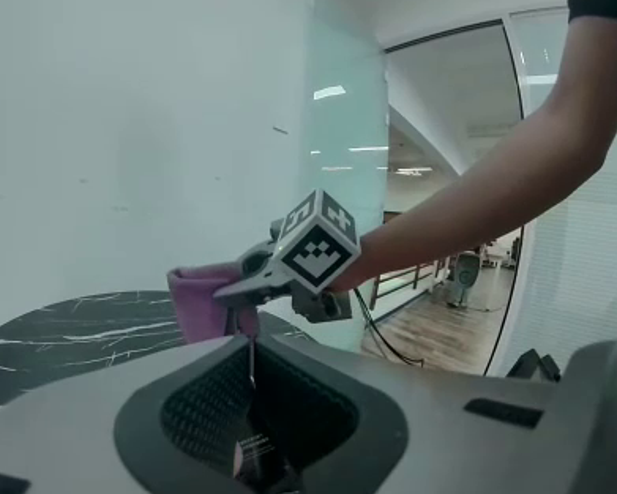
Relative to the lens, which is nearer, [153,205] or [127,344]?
[127,344]

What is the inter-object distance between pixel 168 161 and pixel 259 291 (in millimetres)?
673

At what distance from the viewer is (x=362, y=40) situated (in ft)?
4.275

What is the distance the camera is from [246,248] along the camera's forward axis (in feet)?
3.213

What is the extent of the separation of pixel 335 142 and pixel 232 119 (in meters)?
0.623

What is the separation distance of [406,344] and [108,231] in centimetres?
258.6

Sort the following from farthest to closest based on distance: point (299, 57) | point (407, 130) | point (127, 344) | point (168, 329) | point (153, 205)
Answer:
point (407, 130) > point (299, 57) > point (153, 205) > point (168, 329) > point (127, 344)

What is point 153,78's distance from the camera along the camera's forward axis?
0.571 m

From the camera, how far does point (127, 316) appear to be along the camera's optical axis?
507 mm

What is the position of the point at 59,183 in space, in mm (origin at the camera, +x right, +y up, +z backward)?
(-721, 174, -444)

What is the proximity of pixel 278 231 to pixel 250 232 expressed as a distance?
2.385 feet

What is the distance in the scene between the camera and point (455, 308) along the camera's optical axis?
3.431 meters

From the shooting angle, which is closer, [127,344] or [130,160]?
[127,344]

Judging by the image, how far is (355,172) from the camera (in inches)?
56.22

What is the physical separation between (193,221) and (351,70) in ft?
4.251

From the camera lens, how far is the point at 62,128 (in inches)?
16.18

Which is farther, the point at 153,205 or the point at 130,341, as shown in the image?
the point at 153,205

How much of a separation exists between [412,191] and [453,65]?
3413 millimetres

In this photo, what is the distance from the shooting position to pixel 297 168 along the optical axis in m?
1.101

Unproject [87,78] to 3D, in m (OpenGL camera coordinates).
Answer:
(-0.652, 0.519, -0.419)

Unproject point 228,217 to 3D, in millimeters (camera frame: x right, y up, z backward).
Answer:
(-314, 117, -893)

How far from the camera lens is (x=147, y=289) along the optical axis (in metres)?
0.705

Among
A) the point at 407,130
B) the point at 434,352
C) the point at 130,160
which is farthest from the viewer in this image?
the point at 407,130
